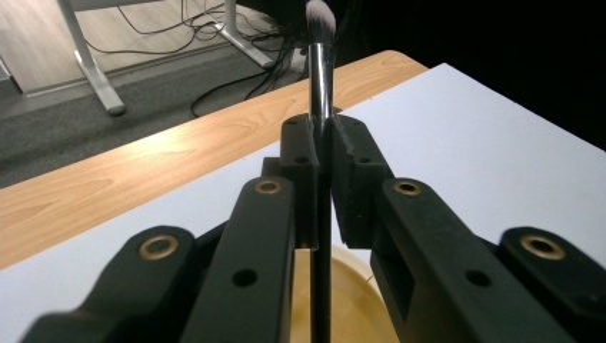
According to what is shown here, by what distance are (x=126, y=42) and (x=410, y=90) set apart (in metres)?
1.758

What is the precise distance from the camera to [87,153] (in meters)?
1.133

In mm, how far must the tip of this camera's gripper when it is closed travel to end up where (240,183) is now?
194

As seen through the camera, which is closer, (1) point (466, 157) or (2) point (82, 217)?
(2) point (82, 217)

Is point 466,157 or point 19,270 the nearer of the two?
point 19,270

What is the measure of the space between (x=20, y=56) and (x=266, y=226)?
1990 millimetres

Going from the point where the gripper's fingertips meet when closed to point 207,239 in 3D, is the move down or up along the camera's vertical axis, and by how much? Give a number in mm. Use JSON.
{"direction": "down", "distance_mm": 21}

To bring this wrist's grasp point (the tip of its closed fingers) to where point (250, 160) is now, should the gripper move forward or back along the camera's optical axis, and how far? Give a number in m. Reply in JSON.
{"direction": "forward", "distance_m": 0.203}

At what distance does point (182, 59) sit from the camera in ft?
5.344

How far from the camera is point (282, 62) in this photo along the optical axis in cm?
170.0

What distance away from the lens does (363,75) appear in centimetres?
49.3

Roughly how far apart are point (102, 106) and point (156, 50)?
0.515m

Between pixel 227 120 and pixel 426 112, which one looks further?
pixel 426 112

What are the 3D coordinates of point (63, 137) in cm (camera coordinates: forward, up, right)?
(116.6, 12.8, -90.8)

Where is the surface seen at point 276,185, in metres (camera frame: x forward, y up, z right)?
(0.081, -0.003, -0.007)

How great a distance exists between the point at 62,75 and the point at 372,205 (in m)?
1.784

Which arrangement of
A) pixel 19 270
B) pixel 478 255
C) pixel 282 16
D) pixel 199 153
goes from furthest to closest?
pixel 282 16
pixel 199 153
pixel 19 270
pixel 478 255

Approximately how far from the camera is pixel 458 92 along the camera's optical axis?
450 mm

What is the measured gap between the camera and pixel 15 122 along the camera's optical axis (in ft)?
3.876

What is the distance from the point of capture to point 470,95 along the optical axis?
17.65 inches

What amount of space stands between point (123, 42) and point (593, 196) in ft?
6.522

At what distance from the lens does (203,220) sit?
259mm

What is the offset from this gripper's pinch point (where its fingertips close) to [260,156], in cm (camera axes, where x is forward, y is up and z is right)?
(20.7, 1.1, -4.7)

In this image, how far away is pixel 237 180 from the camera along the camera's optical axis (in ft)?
0.958

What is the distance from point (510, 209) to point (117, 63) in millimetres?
1755

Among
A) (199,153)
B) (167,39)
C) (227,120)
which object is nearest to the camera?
(199,153)

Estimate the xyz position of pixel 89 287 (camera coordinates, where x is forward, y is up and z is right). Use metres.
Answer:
(0.211, -0.080, -0.147)
